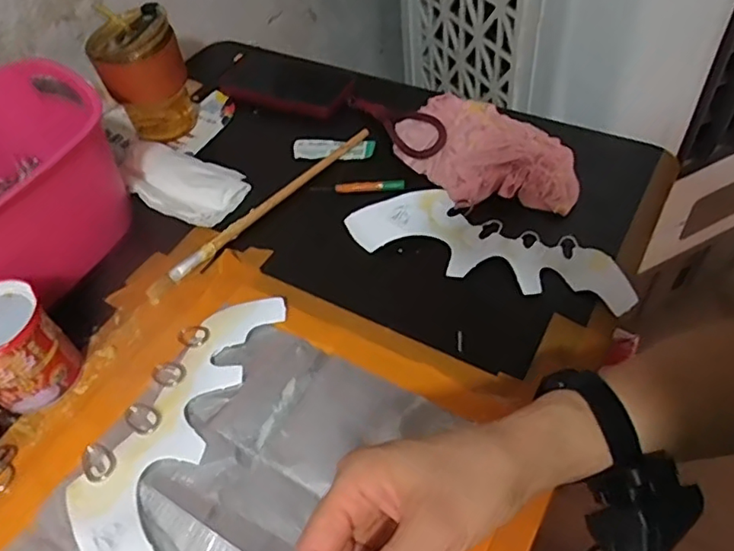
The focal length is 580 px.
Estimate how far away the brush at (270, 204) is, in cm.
54.5
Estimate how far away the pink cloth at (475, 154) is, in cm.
54.6
